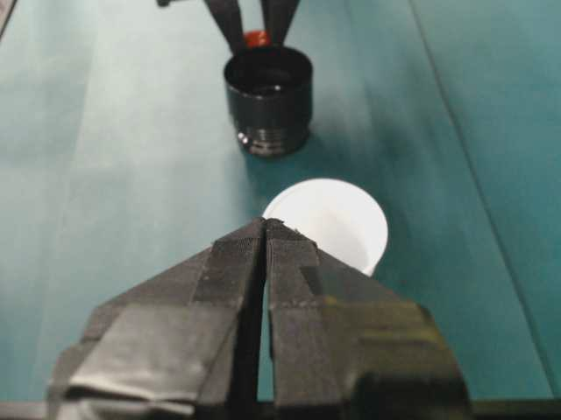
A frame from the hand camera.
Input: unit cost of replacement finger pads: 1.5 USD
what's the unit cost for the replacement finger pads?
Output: The replacement finger pads cost 1.5 USD each.
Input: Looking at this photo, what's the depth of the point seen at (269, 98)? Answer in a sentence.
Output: It's 381 millimeters away.
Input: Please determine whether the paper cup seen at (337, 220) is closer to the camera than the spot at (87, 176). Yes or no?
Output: yes
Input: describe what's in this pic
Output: Dark gripper fingers point at a round white object on a teal surface, with a black cylindrical container and another dark object with a bit of red behind it.
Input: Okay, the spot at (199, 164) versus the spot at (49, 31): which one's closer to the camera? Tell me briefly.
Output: Looks like the spot at (199, 164).
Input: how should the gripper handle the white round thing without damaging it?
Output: Close on it slowly with a light grip so it doesn't get crushed or knocked over.
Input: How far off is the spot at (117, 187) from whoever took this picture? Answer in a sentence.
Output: The depth is 461 millimeters.
